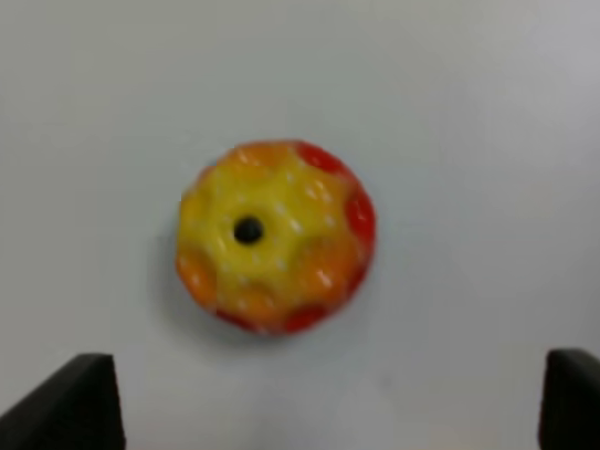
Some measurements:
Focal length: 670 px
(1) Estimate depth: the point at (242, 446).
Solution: 23.5 cm.
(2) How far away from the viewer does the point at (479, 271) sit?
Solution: 23.6 cm.
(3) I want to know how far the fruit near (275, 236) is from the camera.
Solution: 20.1 cm.
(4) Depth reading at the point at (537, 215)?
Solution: 23.6 cm.
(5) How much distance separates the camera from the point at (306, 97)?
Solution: 24.5 cm.
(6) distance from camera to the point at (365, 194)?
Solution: 22.3 cm.
